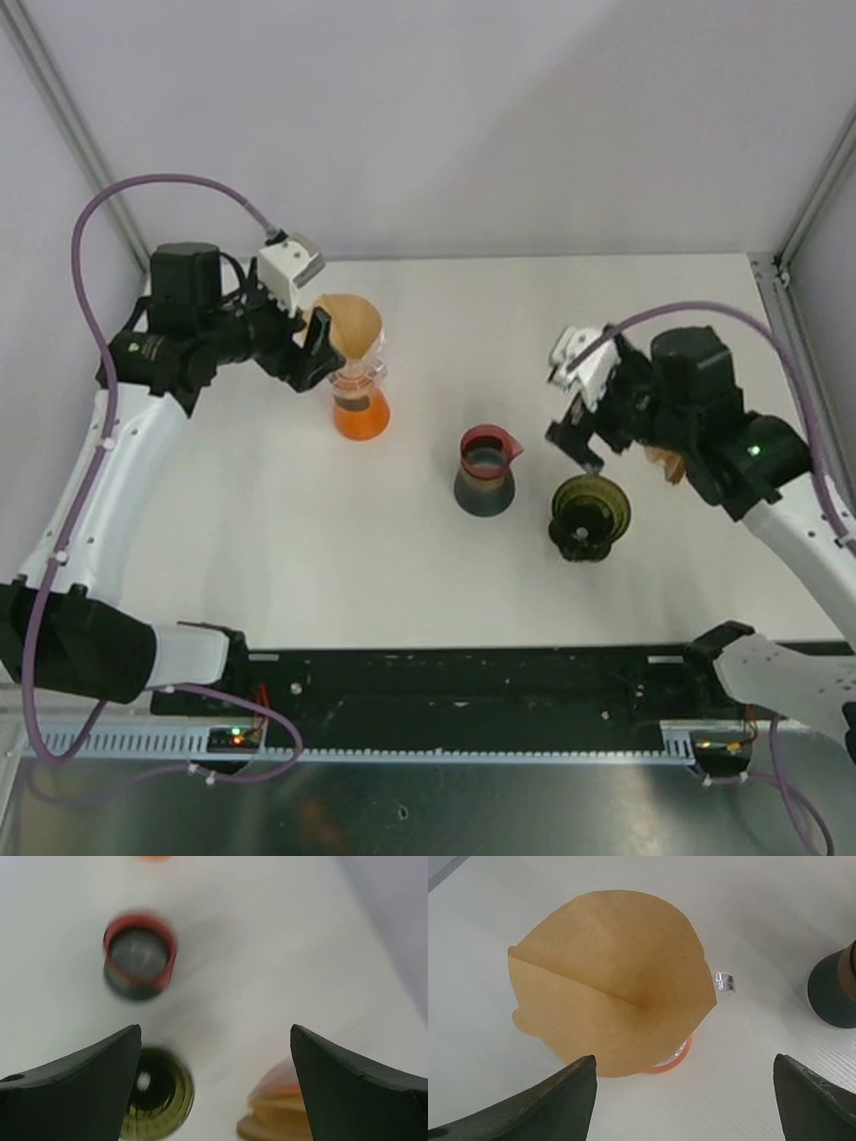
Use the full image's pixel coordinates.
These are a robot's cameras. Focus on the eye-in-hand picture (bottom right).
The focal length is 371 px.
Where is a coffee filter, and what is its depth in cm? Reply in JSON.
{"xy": [610, 983], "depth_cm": 26.2}
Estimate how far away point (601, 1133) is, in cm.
40.9
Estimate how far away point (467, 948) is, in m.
0.452
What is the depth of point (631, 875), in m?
0.467
